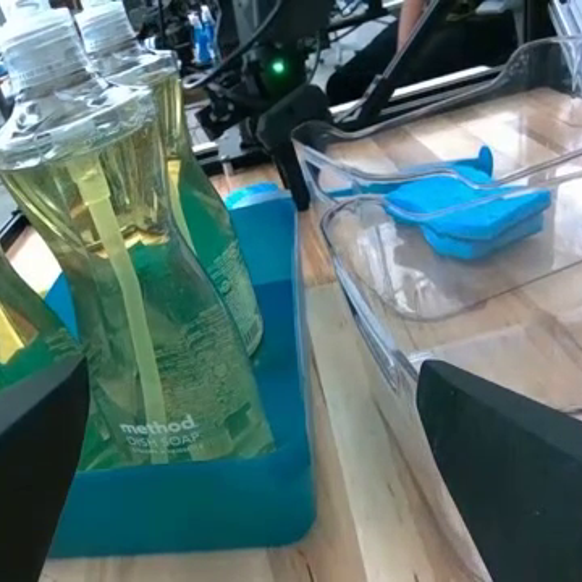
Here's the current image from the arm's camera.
Taking max over x of the image's centre point and the soap bottle at pixel (75, 151), which would be picked, the centre or the object?
the centre

A stop to keep the soap bottle at pixel (75, 151) from being shoved away by the gripper should go on which side of the soap bottle at pixel (75, 151), left or right, in the camera's view?
left

